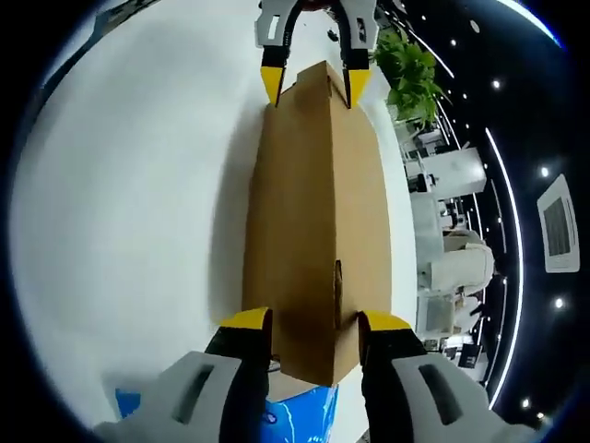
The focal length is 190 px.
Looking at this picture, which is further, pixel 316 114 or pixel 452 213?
pixel 452 213

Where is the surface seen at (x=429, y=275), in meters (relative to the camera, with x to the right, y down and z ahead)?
(1.216, 0.512, 1.628)

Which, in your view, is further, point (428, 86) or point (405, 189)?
point (405, 189)

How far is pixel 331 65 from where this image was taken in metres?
0.47

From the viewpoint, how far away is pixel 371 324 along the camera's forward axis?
84mm

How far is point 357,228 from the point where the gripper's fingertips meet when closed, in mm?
57

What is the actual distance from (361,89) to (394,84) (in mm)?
515

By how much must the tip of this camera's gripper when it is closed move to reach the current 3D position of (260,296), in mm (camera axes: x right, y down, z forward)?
(-47, -1, 9)

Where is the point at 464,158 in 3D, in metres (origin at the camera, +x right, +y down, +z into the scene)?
(4.878, -2.064, 4.337)

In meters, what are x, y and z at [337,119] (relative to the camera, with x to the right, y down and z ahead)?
(0.025, -0.087, 0.143)

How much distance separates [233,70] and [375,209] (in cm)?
25.6

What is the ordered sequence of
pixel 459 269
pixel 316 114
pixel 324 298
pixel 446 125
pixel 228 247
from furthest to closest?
pixel 446 125
pixel 459 269
pixel 228 247
pixel 316 114
pixel 324 298

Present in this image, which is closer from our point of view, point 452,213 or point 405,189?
point 405,189

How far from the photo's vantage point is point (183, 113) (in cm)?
14.0

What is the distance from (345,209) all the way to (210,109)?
178mm

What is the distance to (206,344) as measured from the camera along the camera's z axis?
0.13 m

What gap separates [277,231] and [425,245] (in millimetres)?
1177

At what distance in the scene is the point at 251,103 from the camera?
0.21 m

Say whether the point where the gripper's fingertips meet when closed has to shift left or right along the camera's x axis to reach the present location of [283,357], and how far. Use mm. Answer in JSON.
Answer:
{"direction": "left", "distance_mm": 27}

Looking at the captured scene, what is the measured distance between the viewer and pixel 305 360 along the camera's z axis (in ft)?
0.31

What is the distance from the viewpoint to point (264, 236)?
0.491 ft

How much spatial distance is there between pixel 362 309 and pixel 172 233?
154 mm

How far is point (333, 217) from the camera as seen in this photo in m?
0.11

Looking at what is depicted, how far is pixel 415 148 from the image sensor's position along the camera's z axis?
500.5 cm

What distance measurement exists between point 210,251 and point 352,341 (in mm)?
132

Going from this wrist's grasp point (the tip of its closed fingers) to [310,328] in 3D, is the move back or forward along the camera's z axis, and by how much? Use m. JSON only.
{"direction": "back", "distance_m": 0.028}

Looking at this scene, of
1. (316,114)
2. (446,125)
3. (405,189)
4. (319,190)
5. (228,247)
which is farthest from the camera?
(446,125)
